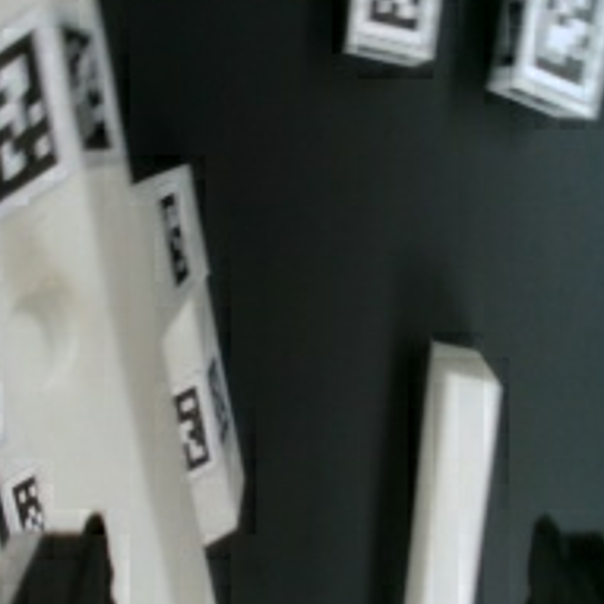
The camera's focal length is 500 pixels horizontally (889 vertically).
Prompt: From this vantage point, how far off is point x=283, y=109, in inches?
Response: 8.9 inches

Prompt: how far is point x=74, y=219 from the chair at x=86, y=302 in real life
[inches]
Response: 0.5 inches

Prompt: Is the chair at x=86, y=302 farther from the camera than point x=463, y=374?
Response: no

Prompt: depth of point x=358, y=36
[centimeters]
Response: 19.2 centimeters

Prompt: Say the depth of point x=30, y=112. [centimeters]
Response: 12.9 centimeters

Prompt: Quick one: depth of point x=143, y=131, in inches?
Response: 9.0 inches

